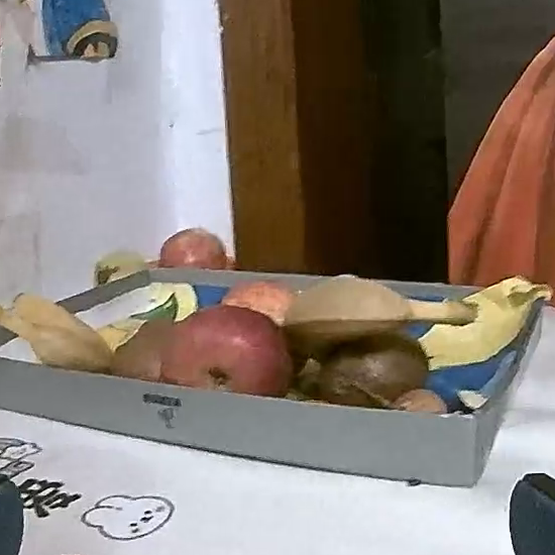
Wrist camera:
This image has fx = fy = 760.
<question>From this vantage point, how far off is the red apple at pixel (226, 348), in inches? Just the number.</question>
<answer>15.1</answer>
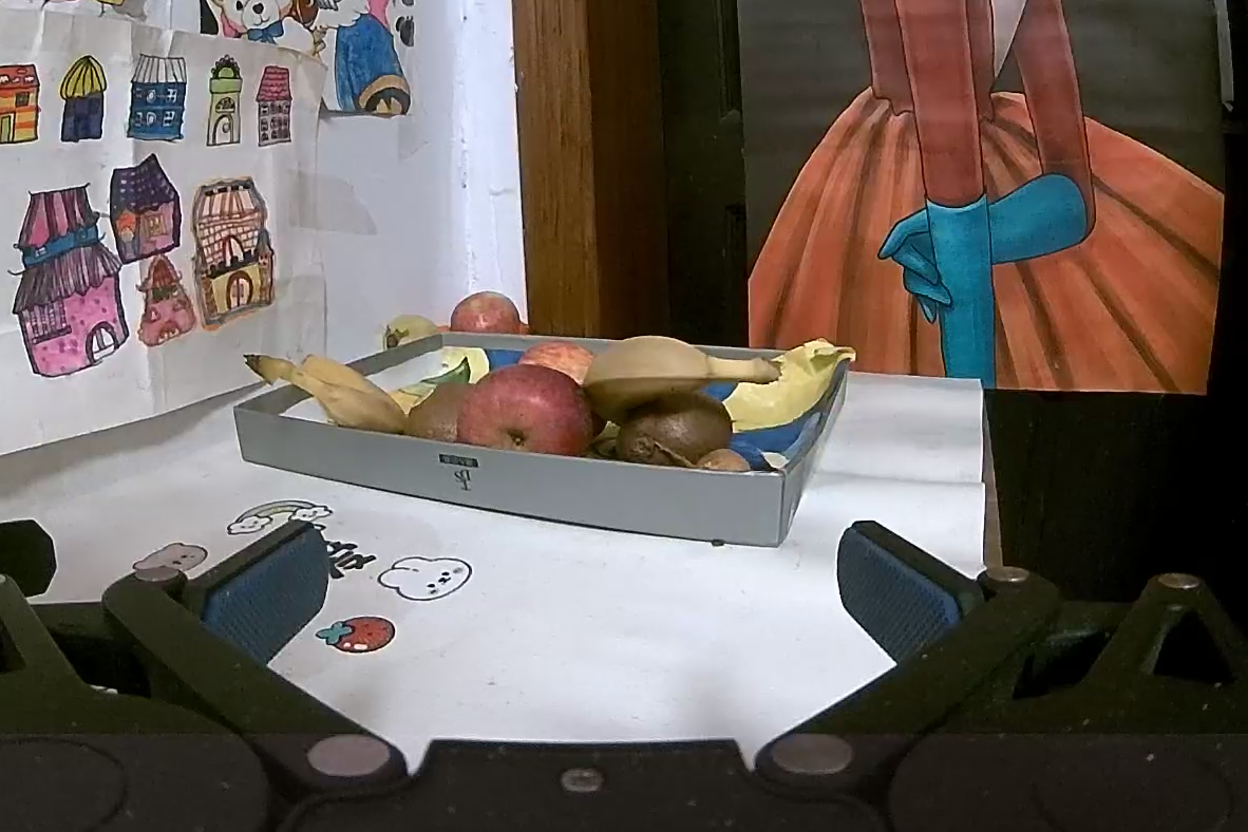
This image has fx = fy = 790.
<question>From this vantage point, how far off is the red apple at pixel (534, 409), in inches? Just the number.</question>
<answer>15.4</answer>
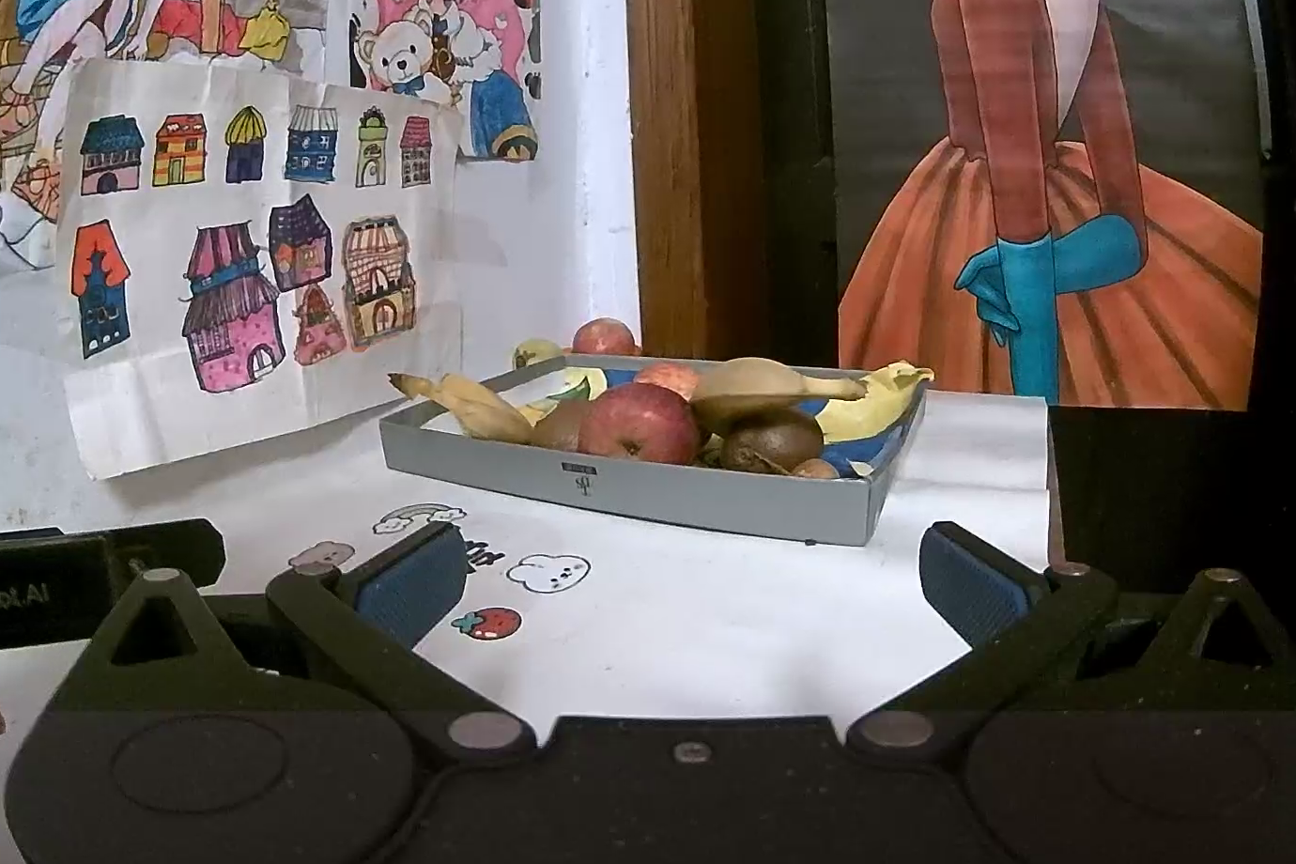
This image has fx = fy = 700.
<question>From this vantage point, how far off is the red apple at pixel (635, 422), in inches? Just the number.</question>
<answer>15.4</answer>
